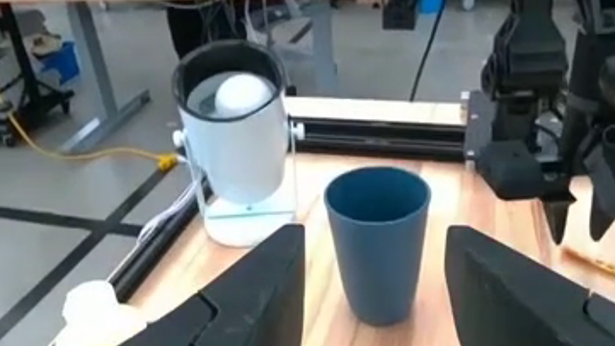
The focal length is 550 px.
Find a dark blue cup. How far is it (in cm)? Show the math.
Pixel: (379, 196)
Endpoints: (378, 167), (378, 324)
Span in pixels = 324 - 167 = 157 px
Real span ≈ 13.4 cm
Distance from the camera = focal length × real span / span in pixels = 550 × 13.4 / 157 = 46.9 cm
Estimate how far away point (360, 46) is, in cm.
357.2
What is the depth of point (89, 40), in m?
2.759
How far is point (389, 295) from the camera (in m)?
0.451
